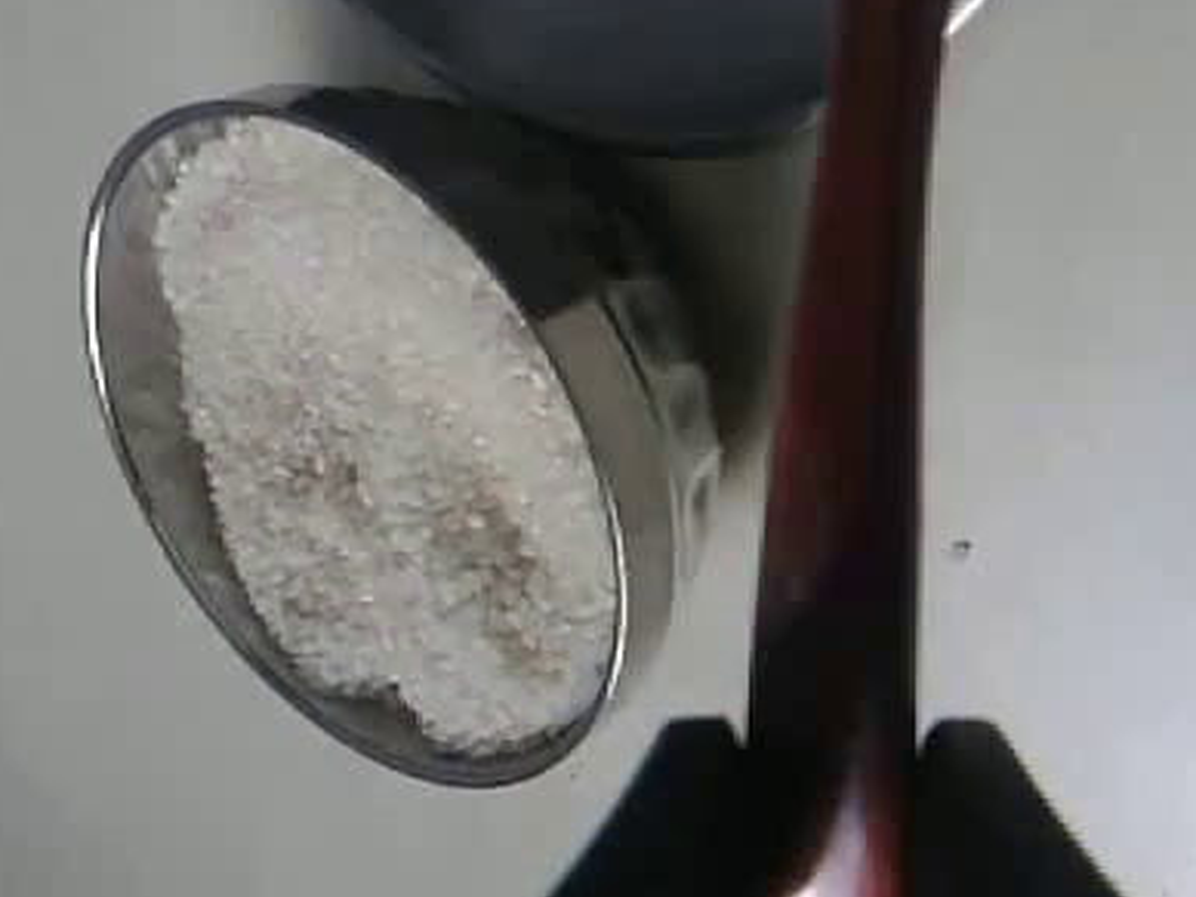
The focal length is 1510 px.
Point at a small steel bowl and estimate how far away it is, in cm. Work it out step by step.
Position in the image: (540, 211)
Edges: (268, 89), (561, 755)
Span in pixels = √((561 − 268)² + (755 − 89)²) = 728 px
Real span ≈ 12.7 cm
Depth = focal length × real span ÷ span in pixels = 1510 × 12.7 ÷ 728 = 26.3 cm
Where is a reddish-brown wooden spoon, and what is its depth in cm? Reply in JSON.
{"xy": [833, 732], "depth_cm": 11.1}
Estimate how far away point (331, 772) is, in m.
0.463
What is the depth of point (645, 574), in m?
0.253
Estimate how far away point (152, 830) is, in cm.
55.1
